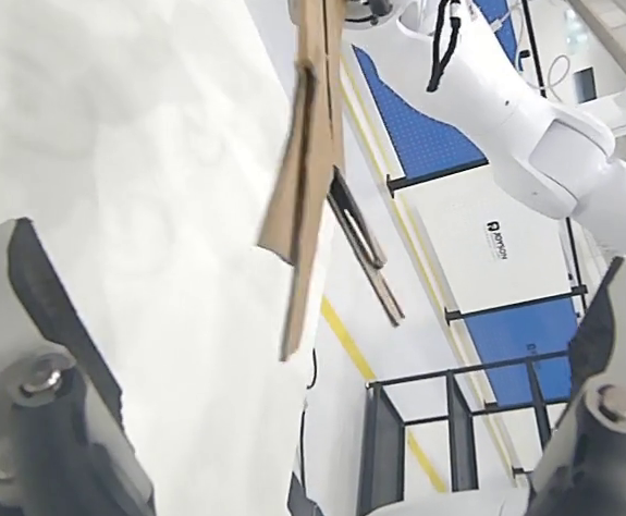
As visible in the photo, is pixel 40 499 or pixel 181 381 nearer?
pixel 40 499

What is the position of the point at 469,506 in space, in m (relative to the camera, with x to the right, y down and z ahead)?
(0.173, 0.275, 0.573)

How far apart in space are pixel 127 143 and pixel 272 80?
33.8 centimetres

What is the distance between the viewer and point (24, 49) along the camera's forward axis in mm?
306

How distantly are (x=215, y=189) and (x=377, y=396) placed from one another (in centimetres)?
204.5

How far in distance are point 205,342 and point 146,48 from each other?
0.244m

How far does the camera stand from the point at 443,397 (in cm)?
328.8

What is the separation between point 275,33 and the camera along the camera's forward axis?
95.10 inches

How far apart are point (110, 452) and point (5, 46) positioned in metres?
0.301

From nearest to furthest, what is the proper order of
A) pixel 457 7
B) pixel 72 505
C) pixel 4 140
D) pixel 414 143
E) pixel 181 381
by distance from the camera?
pixel 72 505 < pixel 4 140 < pixel 457 7 < pixel 181 381 < pixel 414 143

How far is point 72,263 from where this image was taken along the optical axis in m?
0.310

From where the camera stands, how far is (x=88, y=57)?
1.173 feet

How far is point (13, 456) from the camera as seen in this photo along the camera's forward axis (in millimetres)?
71

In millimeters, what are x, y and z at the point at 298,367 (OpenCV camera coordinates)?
(-15, 120, 579)

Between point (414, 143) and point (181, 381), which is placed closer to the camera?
point (181, 381)

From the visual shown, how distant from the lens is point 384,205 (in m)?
3.483

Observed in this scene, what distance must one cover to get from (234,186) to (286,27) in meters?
2.314

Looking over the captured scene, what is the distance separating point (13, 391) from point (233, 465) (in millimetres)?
375

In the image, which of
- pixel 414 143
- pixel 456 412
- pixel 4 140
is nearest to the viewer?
pixel 4 140

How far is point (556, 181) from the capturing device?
526 mm

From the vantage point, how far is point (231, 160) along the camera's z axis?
1.724 feet

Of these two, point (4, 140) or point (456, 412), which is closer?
point (4, 140)

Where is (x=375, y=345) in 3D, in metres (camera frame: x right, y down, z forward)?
(0.313, 0.440, 2.640)
